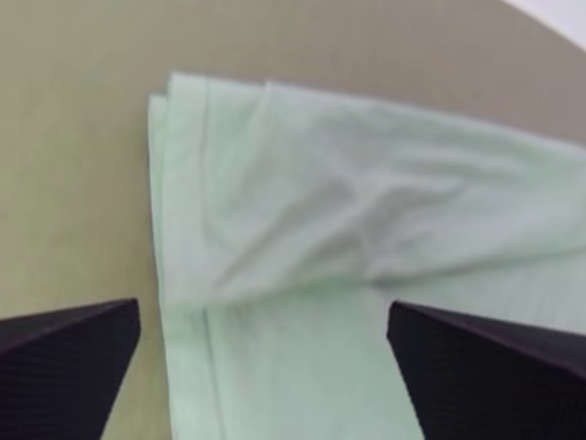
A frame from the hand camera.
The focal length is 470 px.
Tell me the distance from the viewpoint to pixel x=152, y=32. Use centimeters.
26.4
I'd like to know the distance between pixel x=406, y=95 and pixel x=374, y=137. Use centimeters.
5.9
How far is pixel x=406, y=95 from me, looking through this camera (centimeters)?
33.6
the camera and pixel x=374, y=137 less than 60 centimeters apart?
Yep.
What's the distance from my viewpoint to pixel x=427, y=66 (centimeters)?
36.1
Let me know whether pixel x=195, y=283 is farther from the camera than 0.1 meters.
Yep.
